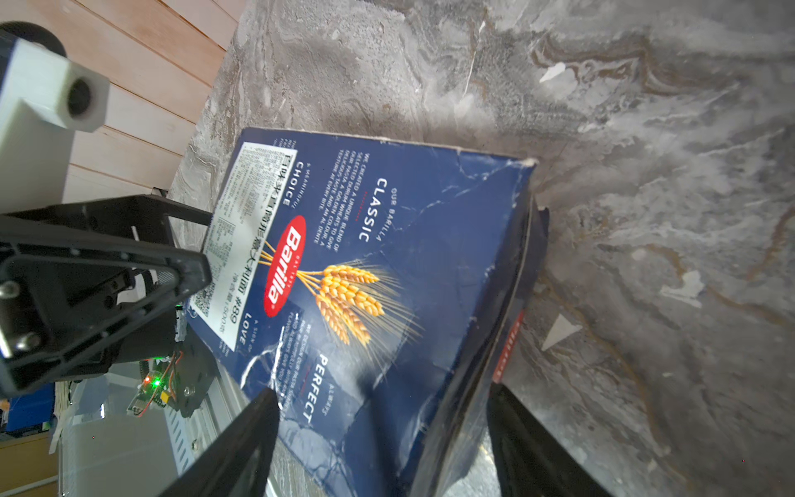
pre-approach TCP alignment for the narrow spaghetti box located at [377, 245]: 0.00 metres right / 0.03 metres up
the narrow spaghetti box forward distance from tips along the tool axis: 0.04 metres
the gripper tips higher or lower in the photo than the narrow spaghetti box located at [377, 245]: lower
